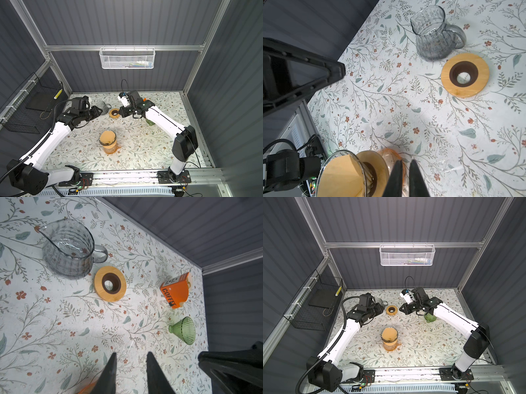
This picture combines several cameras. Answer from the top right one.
Prompt: How far does the hand have to reach forward to get level with the filter seen at (340, 178) (centimetres)?
Response: 8.1 centimetres

Prompt: Gripper-to-filter seen at (340, 178) alignment offset, please. In centimetres, please.
Response: 11.6 centimetres to the left, 14.3 centimetres down

